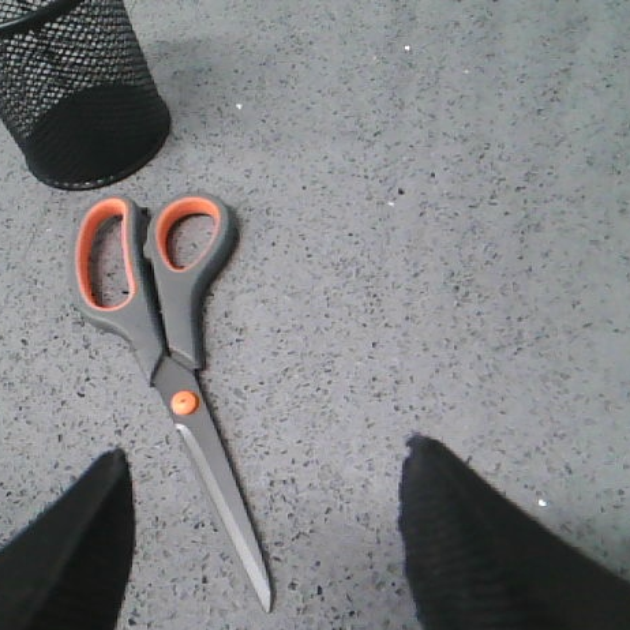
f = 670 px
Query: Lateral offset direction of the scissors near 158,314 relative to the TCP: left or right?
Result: Left, no doubt.
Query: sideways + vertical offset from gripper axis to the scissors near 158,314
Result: Move 0.047 m left and 0.031 m down.
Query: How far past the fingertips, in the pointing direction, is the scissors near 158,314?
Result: Still 0.171 m.
